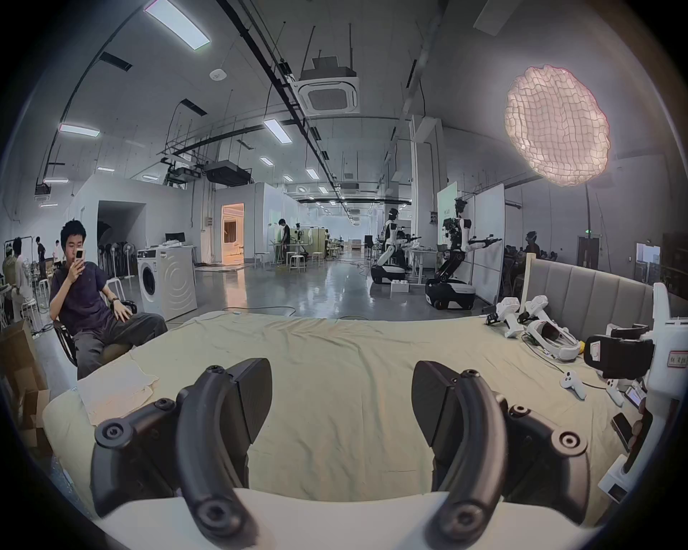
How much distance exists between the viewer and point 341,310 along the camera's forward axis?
261.7cm

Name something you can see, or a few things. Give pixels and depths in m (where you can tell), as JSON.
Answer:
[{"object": "cream cloth", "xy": [114, 387]}, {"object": "washer", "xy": [166, 283], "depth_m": 1.699}, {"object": "person", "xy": [82, 294]}]

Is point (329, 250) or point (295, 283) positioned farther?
point (329, 250)

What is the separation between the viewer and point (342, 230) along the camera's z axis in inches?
285.38

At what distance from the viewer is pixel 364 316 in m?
2.417

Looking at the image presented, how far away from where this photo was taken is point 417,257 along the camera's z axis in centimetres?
442.3

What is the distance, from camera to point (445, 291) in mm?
2446

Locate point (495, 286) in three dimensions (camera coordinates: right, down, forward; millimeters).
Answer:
(2149, 161, 2372)

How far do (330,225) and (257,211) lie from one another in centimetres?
268.8

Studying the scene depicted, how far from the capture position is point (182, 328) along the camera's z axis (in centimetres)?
76.1

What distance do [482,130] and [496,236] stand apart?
17.783 ft

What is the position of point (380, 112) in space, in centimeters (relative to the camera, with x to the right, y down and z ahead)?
(108.3, -492.3, 475.1)

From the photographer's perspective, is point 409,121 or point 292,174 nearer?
point 409,121

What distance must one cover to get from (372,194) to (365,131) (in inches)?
95.41

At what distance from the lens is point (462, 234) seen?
2.322m

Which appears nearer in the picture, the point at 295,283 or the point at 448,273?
the point at 448,273

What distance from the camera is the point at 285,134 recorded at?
3.806 metres

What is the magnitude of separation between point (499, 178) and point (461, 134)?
2469mm
